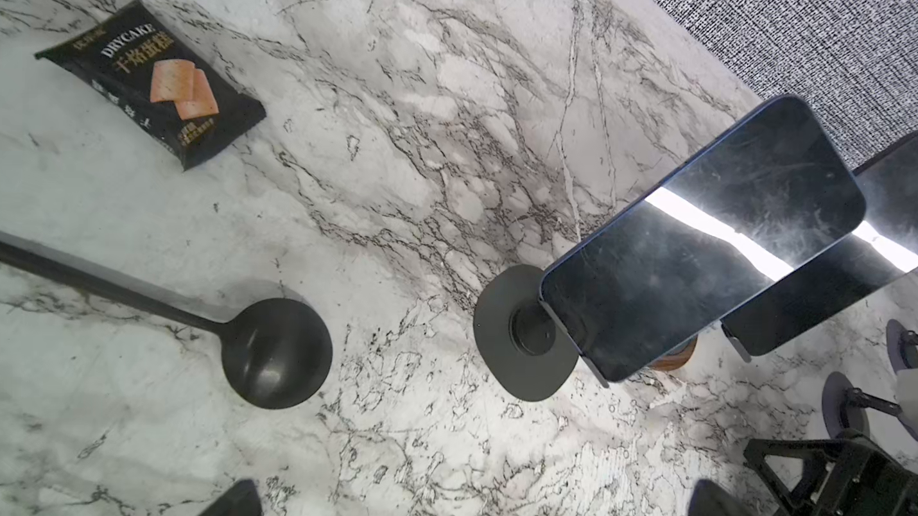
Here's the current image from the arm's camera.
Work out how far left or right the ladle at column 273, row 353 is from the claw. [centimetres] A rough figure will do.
From here, 9 cm left.
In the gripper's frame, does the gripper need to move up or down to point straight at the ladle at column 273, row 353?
It's down.
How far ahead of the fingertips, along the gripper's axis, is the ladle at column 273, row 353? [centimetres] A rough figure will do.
I'd say 10 cm.
